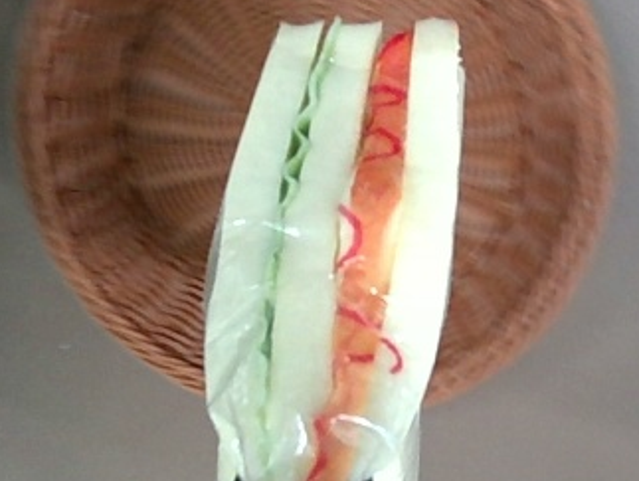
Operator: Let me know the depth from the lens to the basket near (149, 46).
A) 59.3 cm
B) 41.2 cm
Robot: B
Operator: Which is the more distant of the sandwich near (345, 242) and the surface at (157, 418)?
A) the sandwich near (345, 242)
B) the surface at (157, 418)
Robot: B
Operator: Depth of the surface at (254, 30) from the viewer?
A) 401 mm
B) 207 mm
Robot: A
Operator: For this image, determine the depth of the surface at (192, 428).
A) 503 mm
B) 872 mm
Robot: A
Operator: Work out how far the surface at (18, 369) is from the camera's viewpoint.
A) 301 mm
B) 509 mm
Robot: B
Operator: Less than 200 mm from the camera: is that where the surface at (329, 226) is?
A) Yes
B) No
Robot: A
